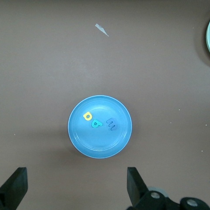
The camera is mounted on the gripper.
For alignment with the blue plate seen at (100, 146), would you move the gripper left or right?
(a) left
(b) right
b
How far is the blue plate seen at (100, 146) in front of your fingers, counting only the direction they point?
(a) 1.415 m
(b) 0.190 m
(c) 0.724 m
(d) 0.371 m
d
